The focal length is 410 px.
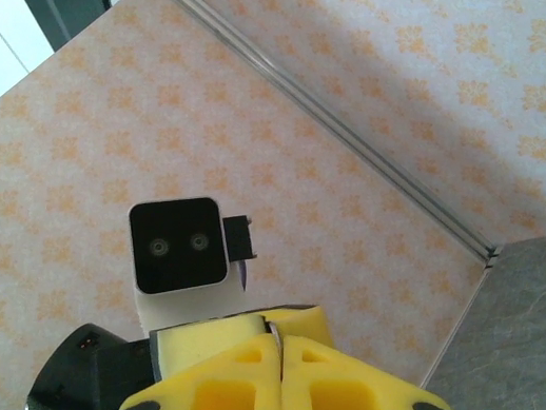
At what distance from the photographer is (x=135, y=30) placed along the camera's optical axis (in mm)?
854

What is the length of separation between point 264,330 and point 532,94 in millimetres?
589

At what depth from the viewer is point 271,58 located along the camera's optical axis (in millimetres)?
869

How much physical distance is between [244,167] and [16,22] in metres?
2.025

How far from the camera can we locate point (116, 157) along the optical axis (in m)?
0.791

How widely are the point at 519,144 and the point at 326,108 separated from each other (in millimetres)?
385

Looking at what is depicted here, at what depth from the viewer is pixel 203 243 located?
0.626ft

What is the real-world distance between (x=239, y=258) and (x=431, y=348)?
2.458 ft

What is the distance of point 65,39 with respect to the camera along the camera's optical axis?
8.931 feet

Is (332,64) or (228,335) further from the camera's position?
(332,64)

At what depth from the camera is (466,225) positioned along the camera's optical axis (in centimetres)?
86.6

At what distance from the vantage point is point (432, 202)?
86.7 cm

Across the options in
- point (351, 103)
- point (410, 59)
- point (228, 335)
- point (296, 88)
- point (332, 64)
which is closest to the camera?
point (228, 335)

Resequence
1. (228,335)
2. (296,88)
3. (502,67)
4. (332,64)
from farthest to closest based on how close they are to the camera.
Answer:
1. (296,88)
2. (332,64)
3. (502,67)
4. (228,335)

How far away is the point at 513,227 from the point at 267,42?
610 mm

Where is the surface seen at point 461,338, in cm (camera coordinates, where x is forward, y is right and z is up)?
(71.4, 33.2, -23.6)

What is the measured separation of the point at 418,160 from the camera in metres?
0.815

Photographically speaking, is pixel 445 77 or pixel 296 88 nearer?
pixel 445 77

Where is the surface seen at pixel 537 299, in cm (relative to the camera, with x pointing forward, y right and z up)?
(61.7, 40.6, -14.6)

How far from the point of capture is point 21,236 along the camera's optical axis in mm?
731

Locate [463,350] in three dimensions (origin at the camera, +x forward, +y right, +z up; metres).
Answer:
(0.685, 0.322, -0.246)

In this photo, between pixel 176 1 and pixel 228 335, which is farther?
pixel 176 1

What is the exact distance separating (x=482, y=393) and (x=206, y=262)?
22.38 inches
